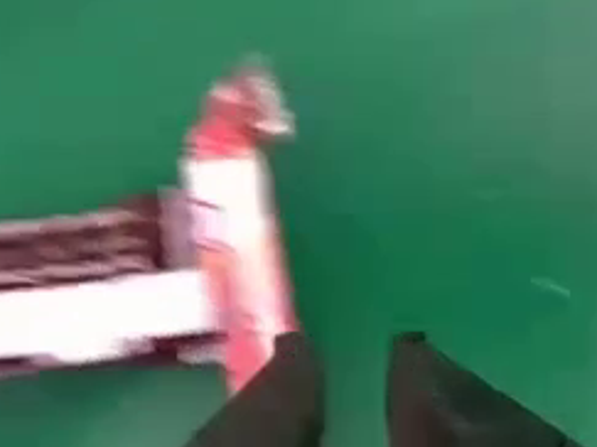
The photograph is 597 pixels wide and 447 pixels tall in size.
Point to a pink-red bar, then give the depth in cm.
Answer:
[234,237], 13.4 cm

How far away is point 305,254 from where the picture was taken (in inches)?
5.60

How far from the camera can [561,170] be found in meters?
0.139

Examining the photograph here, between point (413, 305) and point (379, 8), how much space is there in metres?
0.052

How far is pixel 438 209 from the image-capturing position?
0.141 meters

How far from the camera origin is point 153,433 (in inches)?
5.79

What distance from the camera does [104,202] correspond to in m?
0.142

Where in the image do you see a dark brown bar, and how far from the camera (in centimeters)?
(13, 295), 13.6 centimeters

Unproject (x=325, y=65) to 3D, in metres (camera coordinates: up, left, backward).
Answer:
(0.027, -0.005, -0.138)

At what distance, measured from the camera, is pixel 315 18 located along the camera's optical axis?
13.7 cm

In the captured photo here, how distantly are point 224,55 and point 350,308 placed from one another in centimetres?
5.0

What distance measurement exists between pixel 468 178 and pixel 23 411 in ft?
0.302

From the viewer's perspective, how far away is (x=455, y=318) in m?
0.143

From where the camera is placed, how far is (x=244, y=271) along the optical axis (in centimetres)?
13.4

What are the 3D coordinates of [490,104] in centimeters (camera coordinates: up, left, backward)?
(2.1, -3.3, -13.8)

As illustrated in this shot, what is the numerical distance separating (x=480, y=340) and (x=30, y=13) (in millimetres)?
98
